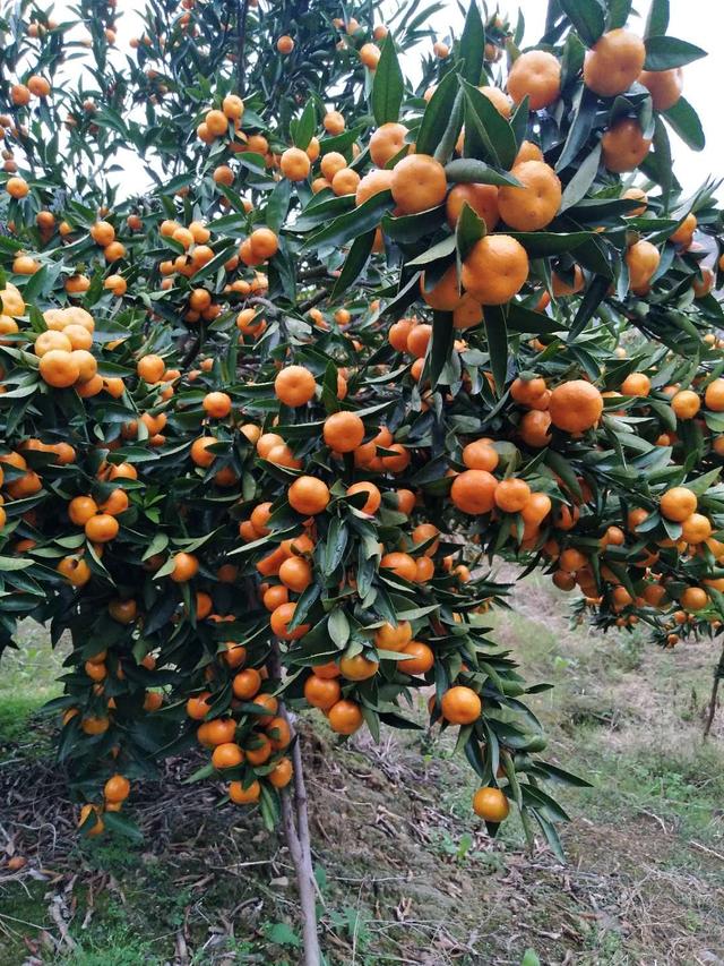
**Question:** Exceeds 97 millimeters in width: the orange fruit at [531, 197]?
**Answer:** No

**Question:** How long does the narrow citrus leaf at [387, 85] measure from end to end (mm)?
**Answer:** 79 millimeters

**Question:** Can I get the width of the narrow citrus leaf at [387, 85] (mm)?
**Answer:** 28 millimeters

